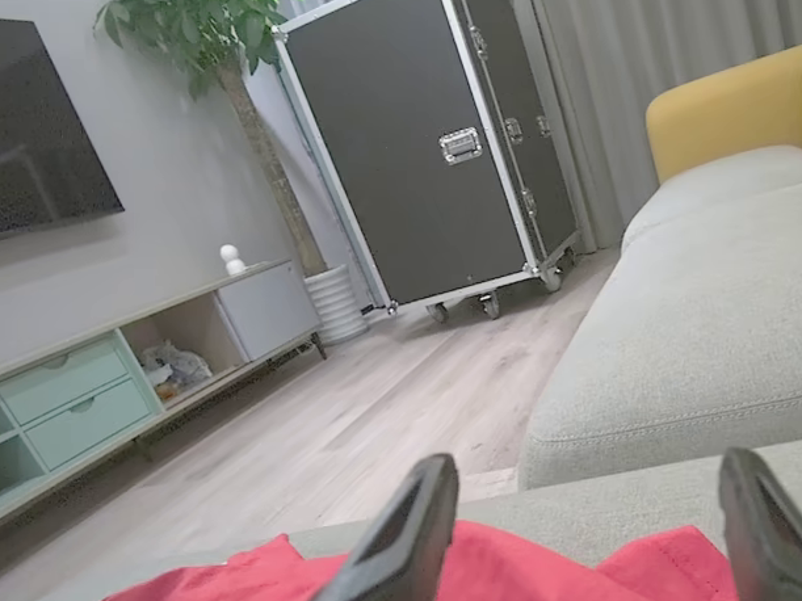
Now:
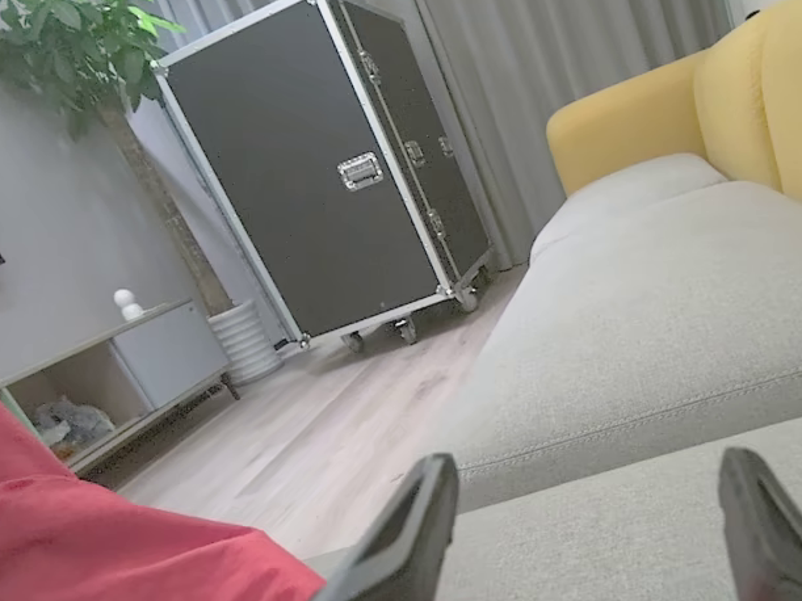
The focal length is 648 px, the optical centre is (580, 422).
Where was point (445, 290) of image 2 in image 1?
[531, 268]
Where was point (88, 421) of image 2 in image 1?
[189, 367]
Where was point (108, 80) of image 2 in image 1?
[229, 43]
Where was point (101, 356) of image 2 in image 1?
[205, 306]
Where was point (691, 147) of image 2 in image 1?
[794, 139]
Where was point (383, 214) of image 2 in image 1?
[479, 189]
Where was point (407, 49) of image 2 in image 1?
[514, 26]
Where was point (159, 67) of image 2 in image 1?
[279, 33]
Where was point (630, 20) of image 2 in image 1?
[741, 6]
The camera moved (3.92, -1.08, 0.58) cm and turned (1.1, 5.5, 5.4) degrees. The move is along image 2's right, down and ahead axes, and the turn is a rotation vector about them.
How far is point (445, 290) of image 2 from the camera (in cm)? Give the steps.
Match in image 1: (531, 268)
Lens distortion: small
With the camera's turn undone = (531, 268) rotated by (-1.1, -5.5, -5.4) degrees = (454, 287)
Parallax in x = 454 − 445 = 9 px, too small to triangulate
Estimated depth ≈ 261.2 cm
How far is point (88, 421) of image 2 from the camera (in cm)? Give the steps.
Match in image 1: (189, 367)
Lens distortion: small
With the camera's turn undone = (189, 367) rotated by (-1.1, -5.5, -5.4) degrees = (96, 419)
Parallax in x = 96 − 88 = 8 px, too small to triangulate
Estimated depth ≈ 238.7 cm
